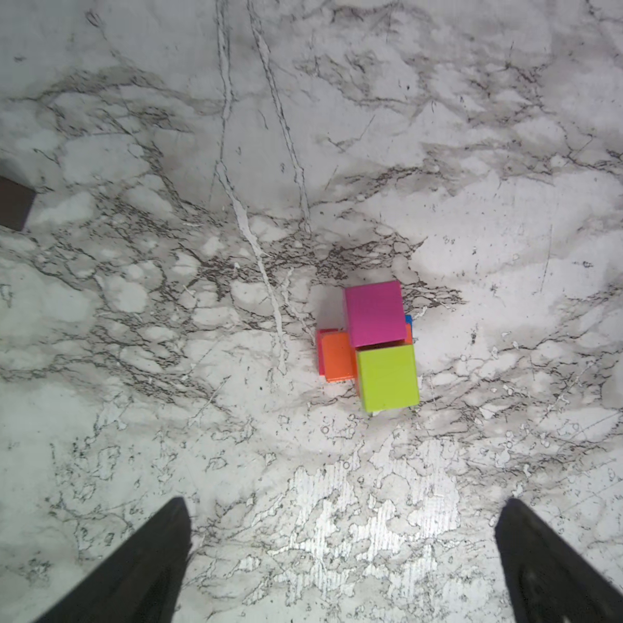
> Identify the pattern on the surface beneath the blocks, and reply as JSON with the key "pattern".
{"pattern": "marble veining"}
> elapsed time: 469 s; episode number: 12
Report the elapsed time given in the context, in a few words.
469 s elapsed
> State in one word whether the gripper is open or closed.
Open
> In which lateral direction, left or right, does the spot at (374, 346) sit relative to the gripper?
Pretty sure it's right.
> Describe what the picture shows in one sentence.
Seen from above between two dark gripper fingers, a small cluster of brightly coloured blocks, including magenta, lime green and orange ones, sits on a marble-patterned surface, with part of a dark object at the left edge.
